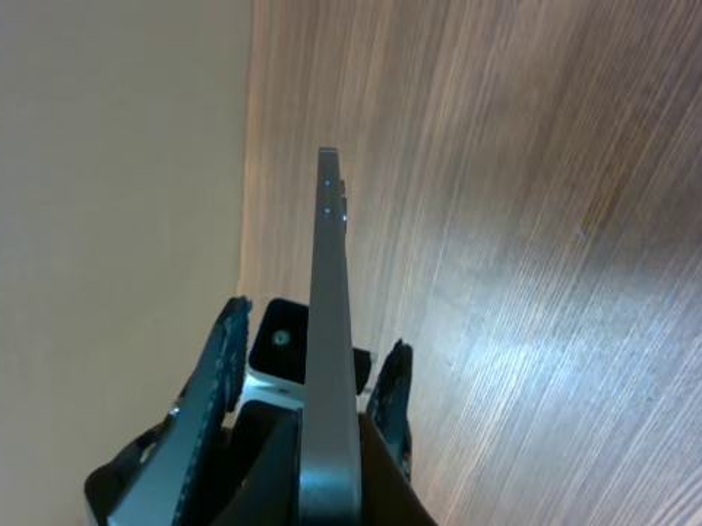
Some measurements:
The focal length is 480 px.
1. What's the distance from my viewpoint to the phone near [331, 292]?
10.3 centimeters
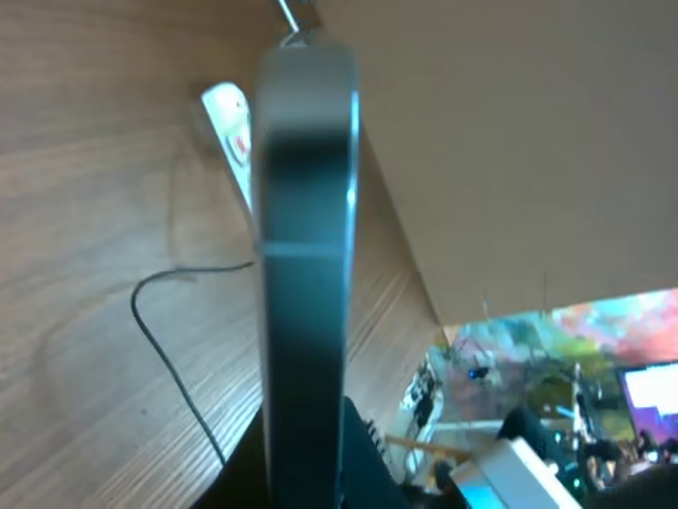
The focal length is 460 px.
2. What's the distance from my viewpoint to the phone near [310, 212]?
4.9 centimeters
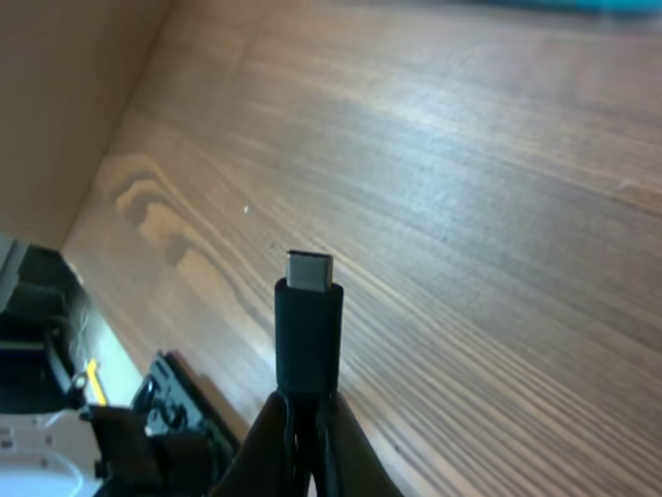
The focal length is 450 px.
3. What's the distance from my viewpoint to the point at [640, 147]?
30.8 centimeters
